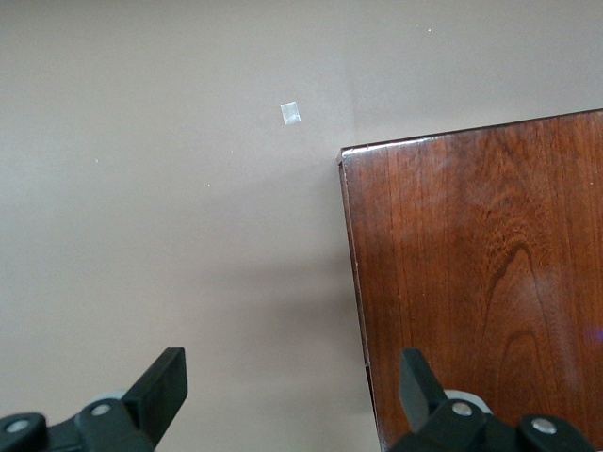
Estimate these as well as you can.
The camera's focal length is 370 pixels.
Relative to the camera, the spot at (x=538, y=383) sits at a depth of 0.364 meters.
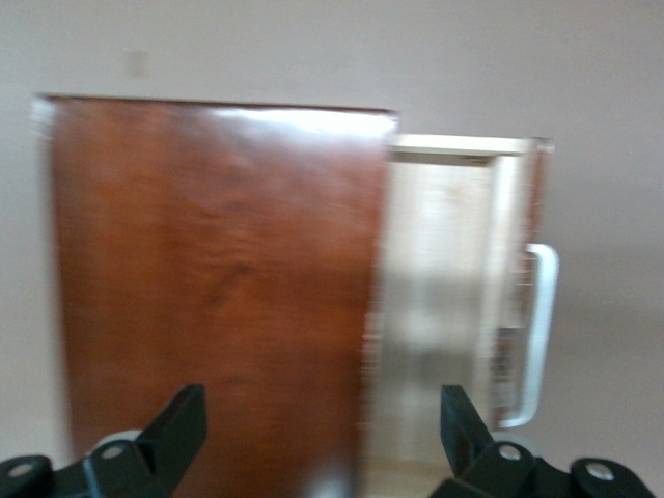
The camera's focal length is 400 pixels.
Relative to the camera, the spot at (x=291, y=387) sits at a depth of 0.310 meters.
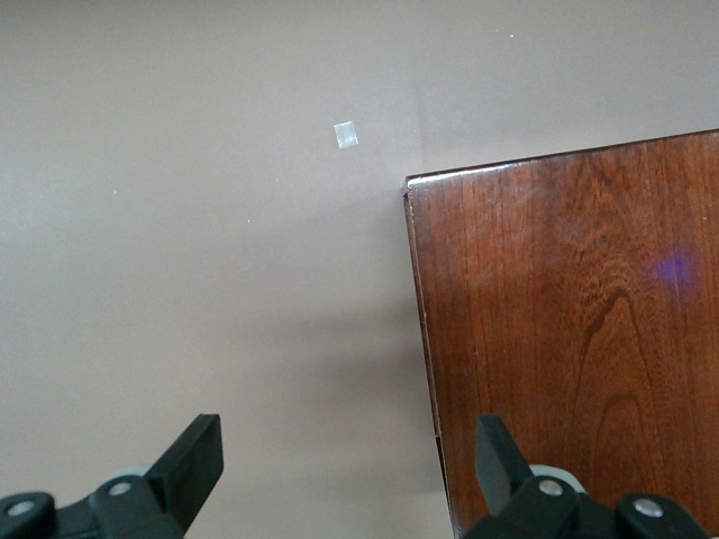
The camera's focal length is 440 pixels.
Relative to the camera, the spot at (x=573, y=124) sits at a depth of 0.523 meters.
